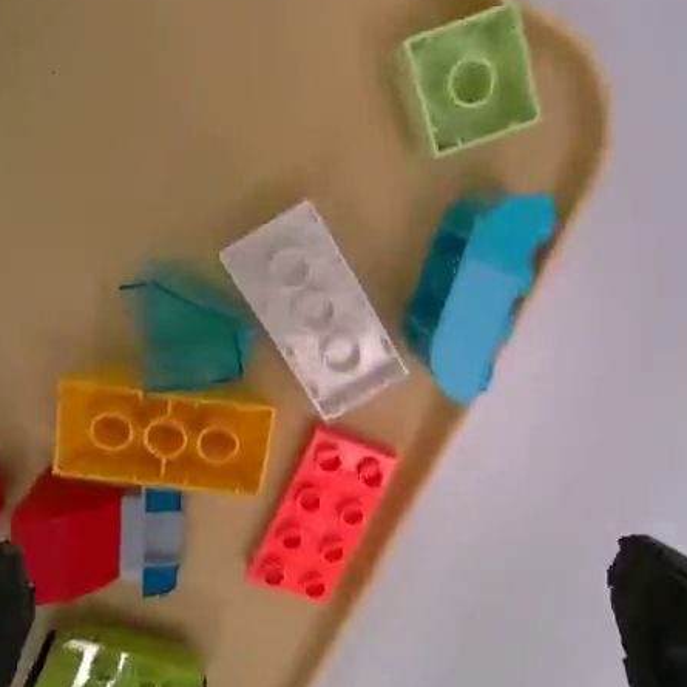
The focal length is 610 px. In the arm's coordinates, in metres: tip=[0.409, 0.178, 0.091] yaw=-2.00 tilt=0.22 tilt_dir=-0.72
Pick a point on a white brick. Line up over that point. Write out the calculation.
White brick: pixel (314, 309)
Going straight down, the gripper lands at: (301, 384)
Gap right in the picture ≈ 0.004 m
Gap up in the picture ≈ 0.025 m
Picture right, in the arm's axes = (cos(yaw), sin(yaw)) = (cos(-2.00), sin(-2.00)) = (-0.416, -0.909)
Picture up, in the arm's axes = (-sin(yaw), cos(yaw)) = (0.909, -0.416)
Move = gap right * picture right + gap up * picture up = 0.004 * (-0.416, -0.909) + 0.025 * (0.909, -0.416) = (0.021, -0.014) m
Goal = tip + move = (0.409, 0.178) + (0.021, -0.014) = (0.430, 0.164) m
Distance to move = sqrt(0.021^2 + (-0.014)^2) = 0.025 m
Lined up to begin with (within 0.02 m)? 0.025 >= 0.02, so no
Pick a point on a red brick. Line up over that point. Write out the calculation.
Red brick: pixel (320, 513)
Going straight down, the gripper lands at: (301, 384)
Gap right in the picture ≈ 0.006 m
Gap up in the picture ≈ -0.048 m
Picture right, in the arm's axes = (cos(yaw), sin(yaw)) = (cos(-2.00), sin(-2.00)) = (-0.416, -0.909)
Picture up, in the arm's axes = (-sin(yaw), cos(yaw)) = (0.909, -0.416)
Move = gap right * picture right + gap up * picture up = 0.006 * (-0.416, -0.909) + (-0.048) * (0.909, -0.416) = (-0.046, 0.015) m
Goal = tip + move = (0.409, 0.178) + (-0.046, 0.015) = (0.363, 0.193) m
Distance to move = sqrt((-0.046)^2 + 0.015^2) = 0.048 m
Lined up to begin with (within 0.02 m)? 0.048 >= 0.02, so no
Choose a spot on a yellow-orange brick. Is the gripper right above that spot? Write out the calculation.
Yellow-orange brick: pixel (164, 436)
Going straight down, the gripper lands at: (301, 384)
Gap right in the picture ≈ -0.043 m
Gap up in the picture ≈ -0.012 m
Picture right, in the arm's axes = (cos(yaw), sin(yaw)) = (cos(-2.00), sin(-2.00)) = (-0.416, -0.909)
Picture up, in the arm's axes = (-sin(yaw), cos(yaw)) = (0.909, -0.416)
Move = gap right * picture right + gap up * picture up = -0.043 * (-0.416, -0.909) + (-0.012) * (0.909, -0.416) = (0.007, 0.044) m
Goal = tip + move = (0.409, 0.178) + (0.007, 0.044) = (0.416, 0.222) m
Distance to move = sqrt(0.007^2 + 0.044^2) = 0.045 m
Lined up (within 0.02 m)? 0.045 >= 0.02, so no
